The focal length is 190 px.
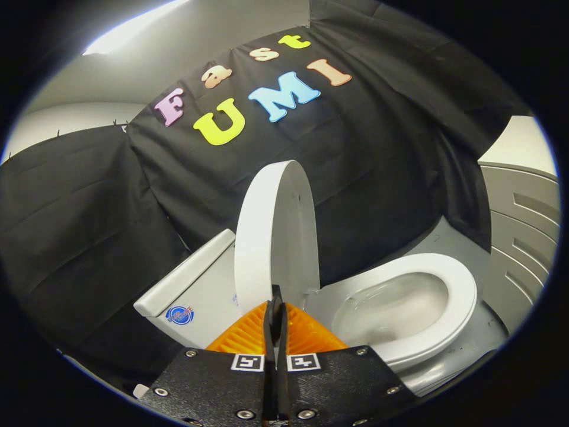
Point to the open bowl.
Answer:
(389,308)

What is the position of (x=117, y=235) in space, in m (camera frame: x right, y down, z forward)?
(-0.899, 0.120, 0.750)

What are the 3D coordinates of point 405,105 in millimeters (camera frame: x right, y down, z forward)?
(700, -724, 788)

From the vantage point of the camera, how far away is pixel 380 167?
0.960 metres

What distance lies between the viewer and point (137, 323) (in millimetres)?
579

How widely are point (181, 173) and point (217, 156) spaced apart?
260 millimetres

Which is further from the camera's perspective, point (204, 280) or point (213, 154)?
point (213, 154)

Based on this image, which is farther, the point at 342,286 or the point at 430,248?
the point at 430,248

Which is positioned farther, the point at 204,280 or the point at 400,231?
the point at 400,231

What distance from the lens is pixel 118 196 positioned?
842 millimetres

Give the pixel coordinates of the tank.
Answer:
(190, 284)

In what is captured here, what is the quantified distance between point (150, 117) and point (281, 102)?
0.956 metres

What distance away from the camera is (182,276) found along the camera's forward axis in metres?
0.306

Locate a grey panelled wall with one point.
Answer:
[523, 237]

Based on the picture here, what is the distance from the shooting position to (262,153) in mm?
1022

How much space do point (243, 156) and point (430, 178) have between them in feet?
3.666

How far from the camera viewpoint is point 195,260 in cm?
34.9

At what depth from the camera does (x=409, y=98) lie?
71.5cm

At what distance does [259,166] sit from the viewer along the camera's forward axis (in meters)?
1.031

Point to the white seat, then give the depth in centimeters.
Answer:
(437, 296), 27.3 centimeters

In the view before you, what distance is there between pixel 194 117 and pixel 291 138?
0.668 metres
